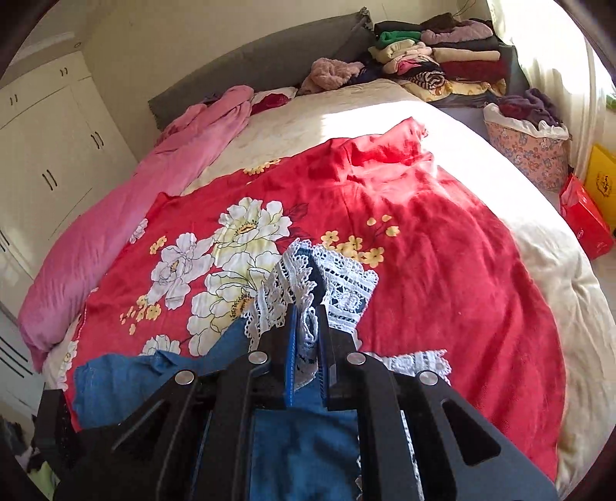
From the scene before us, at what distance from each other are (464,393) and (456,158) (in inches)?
15.31

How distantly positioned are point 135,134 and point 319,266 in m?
3.061

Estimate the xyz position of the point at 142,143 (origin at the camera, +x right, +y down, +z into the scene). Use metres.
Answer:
(-1.933, -1.296, 2.079)

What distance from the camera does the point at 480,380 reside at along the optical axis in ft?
0.427

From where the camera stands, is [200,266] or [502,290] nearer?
[502,290]

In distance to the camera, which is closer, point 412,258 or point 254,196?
point 412,258

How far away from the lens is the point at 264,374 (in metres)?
0.075

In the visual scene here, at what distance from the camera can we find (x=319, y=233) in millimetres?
327

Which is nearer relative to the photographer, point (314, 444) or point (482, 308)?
point (314, 444)

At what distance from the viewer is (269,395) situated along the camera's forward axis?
0.065 metres

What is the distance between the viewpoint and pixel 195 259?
0.363 meters

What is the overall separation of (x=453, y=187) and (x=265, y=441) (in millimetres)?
389

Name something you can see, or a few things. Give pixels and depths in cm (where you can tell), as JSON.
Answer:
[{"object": "red box", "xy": [585, 224]}, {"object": "pink quilt", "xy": [115, 216], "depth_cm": 53.8}, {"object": "flowered basket", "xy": [527, 154]}, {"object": "red flowered blanket", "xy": [442, 250], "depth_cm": 21.8}]

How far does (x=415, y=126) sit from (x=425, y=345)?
35.9cm

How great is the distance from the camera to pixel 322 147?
0.399 m

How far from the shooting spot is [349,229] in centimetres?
30.9

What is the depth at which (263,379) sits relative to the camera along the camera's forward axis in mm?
73

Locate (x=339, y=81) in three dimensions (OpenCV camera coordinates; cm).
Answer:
(21.0, -108.0, 118.8)
